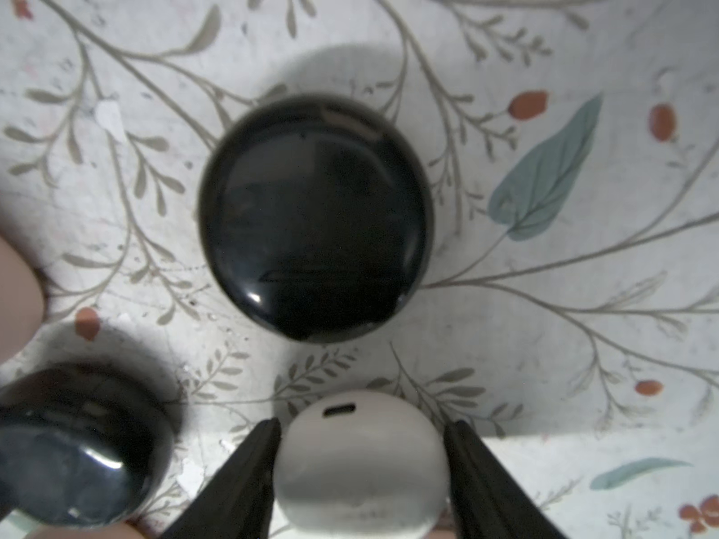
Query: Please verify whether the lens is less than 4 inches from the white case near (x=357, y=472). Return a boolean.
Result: true
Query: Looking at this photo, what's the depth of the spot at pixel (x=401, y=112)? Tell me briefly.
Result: About 2.7 inches.
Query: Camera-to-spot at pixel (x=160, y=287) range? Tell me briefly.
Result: About 3.4 inches from the camera.
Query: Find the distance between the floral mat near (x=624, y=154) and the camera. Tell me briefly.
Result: Somewhere near 2.8 inches.
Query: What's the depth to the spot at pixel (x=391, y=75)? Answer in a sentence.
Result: It's 2.6 inches away.
